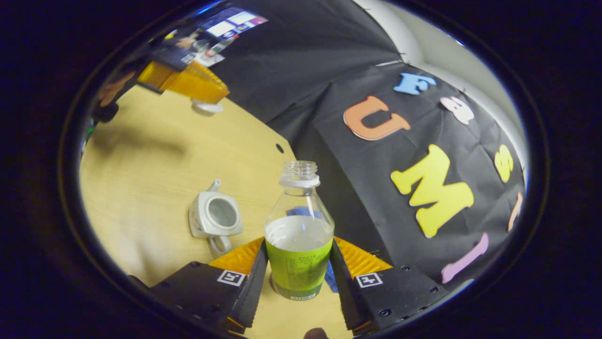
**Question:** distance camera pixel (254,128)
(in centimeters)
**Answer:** about 68.8 centimeters

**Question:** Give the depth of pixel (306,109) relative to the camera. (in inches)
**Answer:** about 40.0 inches

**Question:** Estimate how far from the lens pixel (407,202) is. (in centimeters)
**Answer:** about 48.0 centimeters

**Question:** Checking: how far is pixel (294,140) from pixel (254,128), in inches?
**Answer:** about 12.0 inches

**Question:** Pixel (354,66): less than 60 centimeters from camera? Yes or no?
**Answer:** no

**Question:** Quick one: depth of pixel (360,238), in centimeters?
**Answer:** about 52.2 centimeters

